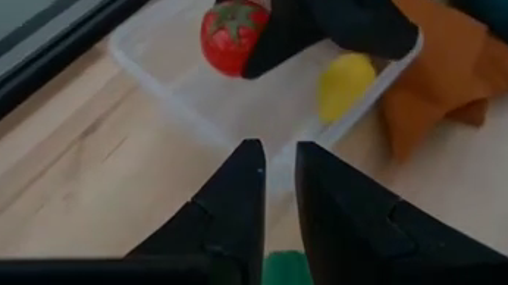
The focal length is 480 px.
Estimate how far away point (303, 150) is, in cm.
10.3
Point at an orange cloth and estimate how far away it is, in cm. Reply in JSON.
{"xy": [466, 69], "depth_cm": 33.2}
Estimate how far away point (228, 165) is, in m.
0.09
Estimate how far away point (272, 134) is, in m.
0.36
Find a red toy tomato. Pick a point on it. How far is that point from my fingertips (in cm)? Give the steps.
Where the fingertips would meet: pixel (280, 167), depth ≈ 11.0 cm
Red toy tomato: pixel (235, 21), depth ≈ 31.4 cm
Ahead = object depth - fingertip depth = 31.4 - 11.0 = 20.4 cm
Right of the fingertips ≈ -1.1 cm
Down from the fingertips ≈ -6.1 cm
Total distance = √(ahead² + right² + down²) = √(20.4² + (-1.1)² + (-6.1)²) = 21.3 cm
